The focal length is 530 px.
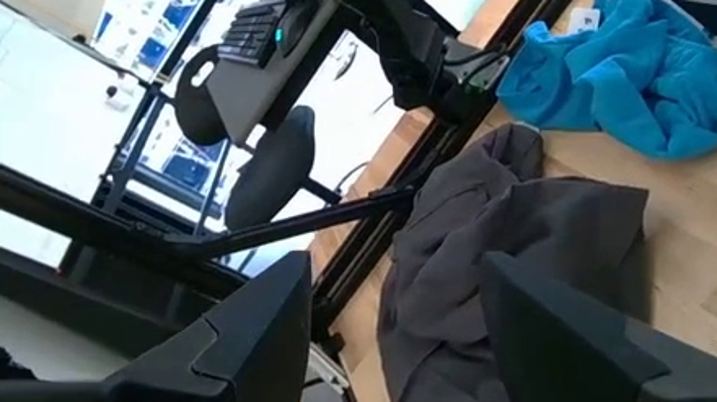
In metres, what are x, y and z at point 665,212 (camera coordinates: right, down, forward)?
(0.255, 0.009, 0.439)

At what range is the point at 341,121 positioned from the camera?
2725 millimetres

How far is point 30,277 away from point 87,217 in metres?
2.196

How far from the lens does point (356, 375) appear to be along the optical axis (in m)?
0.653

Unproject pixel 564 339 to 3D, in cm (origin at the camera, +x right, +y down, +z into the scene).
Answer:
(2.9, 1.9, 7.4)

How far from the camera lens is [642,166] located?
47.3cm

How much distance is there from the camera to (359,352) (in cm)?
67.0

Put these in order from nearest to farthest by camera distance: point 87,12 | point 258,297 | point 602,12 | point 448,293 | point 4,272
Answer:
1. point 258,297
2. point 448,293
3. point 602,12
4. point 4,272
5. point 87,12

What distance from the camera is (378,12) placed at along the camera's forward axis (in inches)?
21.91

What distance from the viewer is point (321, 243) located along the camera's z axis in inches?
33.86

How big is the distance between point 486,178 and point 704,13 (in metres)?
0.235

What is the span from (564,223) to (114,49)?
3132mm

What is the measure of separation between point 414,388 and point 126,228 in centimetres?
36.7

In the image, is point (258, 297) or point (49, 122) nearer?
point (258, 297)

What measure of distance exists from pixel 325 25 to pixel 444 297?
64.2cm

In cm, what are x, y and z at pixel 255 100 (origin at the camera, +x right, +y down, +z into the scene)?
(-20.0, -19.6, 100.9)

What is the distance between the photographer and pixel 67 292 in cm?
241.2

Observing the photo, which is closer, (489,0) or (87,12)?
(489,0)

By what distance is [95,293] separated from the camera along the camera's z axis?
245.2 cm

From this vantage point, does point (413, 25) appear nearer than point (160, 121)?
Yes

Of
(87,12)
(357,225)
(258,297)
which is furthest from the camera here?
(87,12)

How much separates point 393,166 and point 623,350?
2.405ft

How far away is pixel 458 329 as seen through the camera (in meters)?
0.431
